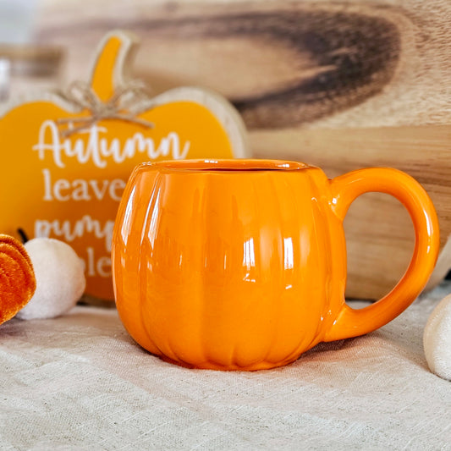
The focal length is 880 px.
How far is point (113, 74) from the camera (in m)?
0.484
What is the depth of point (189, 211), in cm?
36.1
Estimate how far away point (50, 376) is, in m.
0.362
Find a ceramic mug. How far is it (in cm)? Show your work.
Pixel: (250, 258)
Edge pixels: (112, 271), (437, 243)
Apparent size = sqrt((437 - 112)^2 + (271 - 243)^2) = 326 px
Actual size ≈ 13.5 cm
Depth = focal length * actual size / apparent size = 880 * 13.5 / 326 = 36.4 cm
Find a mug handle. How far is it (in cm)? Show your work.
Pixel: (420, 250)
Edge pixels: (380, 327), (395, 169)
Apparent size = sqrt((395 - 380)^2 + (327 - 169)^2) = 159 px
Actual size ≈ 6.8 cm
Depth = focal length * actual size / apparent size = 880 * 6.8 / 159 = 37.6 cm
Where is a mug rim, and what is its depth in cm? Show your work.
Pixel: (224, 165)
Edge pixels: (138, 165), (309, 167)
Apparent size = sqrt((309 - 138)^2 + (167 - 165)^2) = 171 px
Actual size ≈ 7.9 cm
Depth = focal length * actual size / apparent size = 880 * 7.9 / 171 = 40.7 cm
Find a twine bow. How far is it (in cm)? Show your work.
Pixel: (103, 107)
Edge pixels: (57, 119), (147, 97)
Apparent size = sqrt((147 - 57)^2 + (119 - 97)^2) = 93 px
Actual size ≈ 5.0 cm
Depth = focal length * actual size / apparent size = 880 * 5.0 / 93 = 47.3 cm
